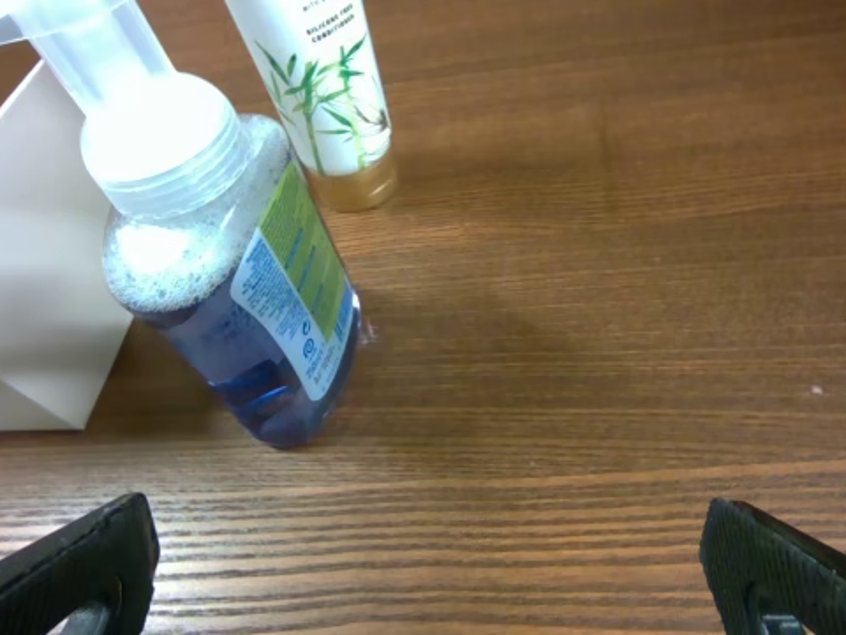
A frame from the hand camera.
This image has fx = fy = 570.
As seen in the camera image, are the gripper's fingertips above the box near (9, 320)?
no
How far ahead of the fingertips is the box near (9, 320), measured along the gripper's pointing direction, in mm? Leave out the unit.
111
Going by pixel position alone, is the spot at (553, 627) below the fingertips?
yes
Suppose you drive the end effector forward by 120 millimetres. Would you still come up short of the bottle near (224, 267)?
no
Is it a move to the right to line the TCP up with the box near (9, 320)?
no
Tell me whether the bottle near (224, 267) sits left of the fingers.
yes
